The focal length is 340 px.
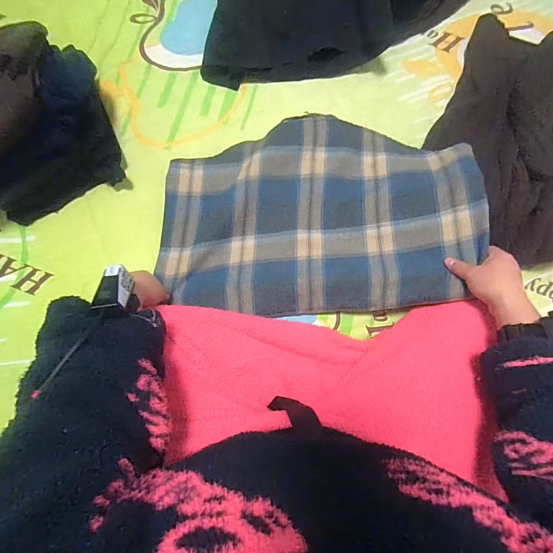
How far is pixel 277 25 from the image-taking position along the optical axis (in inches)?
24.84

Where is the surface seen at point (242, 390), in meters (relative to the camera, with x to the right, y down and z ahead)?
(-0.048, 0.160, 0.471)

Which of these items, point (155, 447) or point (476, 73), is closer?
point (155, 447)

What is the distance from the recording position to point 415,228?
537 mm

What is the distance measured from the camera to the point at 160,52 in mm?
660

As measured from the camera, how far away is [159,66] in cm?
65.6

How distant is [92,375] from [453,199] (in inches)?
21.02

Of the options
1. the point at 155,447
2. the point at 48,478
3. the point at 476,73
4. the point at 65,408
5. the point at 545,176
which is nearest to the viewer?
the point at 48,478

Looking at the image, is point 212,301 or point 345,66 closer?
point 212,301

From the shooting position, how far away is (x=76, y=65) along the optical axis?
53.5 centimetres

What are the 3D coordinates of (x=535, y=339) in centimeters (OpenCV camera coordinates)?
(28.0, 6.8, 36.4)

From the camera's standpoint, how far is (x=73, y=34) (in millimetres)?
665

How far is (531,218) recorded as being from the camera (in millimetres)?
521

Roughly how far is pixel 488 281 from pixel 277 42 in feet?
1.855

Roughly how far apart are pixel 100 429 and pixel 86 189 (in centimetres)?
48.4

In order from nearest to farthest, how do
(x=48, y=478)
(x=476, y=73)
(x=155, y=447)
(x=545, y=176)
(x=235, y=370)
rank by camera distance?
(x=48, y=478), (x=155, y=447), (x=235, y=370), (x=545, y=176), (x=476, y=73)

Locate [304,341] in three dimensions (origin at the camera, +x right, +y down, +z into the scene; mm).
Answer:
(44, 103, 538)

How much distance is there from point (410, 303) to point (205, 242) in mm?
350

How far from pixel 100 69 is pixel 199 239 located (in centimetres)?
39.6

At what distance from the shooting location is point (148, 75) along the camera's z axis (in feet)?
2.141

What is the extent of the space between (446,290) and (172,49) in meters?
0.670

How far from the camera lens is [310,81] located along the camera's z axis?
2.156 ft

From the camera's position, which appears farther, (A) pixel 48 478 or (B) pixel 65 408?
(B) pixel 65 408
